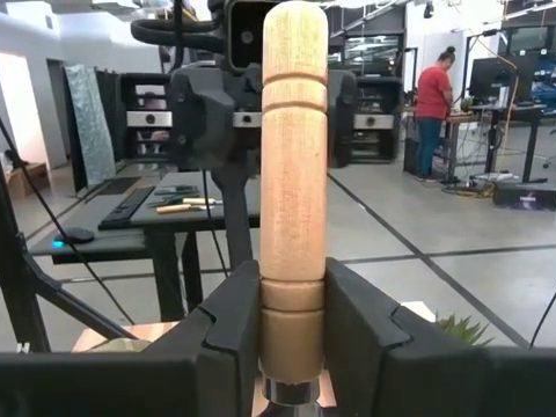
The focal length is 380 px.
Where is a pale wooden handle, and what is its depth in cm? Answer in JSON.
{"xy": [295, 23], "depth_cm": 9.4}
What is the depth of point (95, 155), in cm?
531.6
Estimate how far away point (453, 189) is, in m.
4.556
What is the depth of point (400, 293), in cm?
251.8
